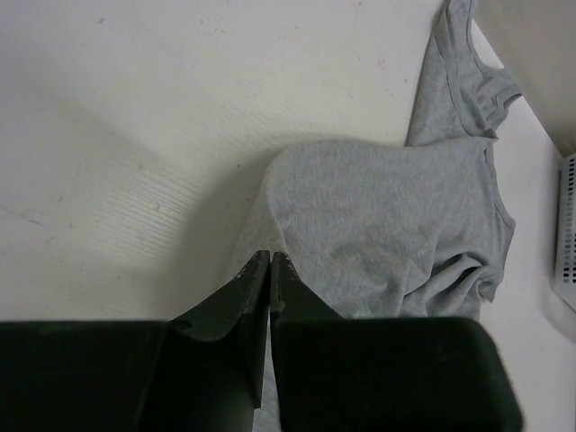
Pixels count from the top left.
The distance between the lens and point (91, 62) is 0.197 m.
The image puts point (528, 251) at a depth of 0.555 m.
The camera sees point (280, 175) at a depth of 0.260 m.
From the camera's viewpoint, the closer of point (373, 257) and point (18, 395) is point (18, 395).
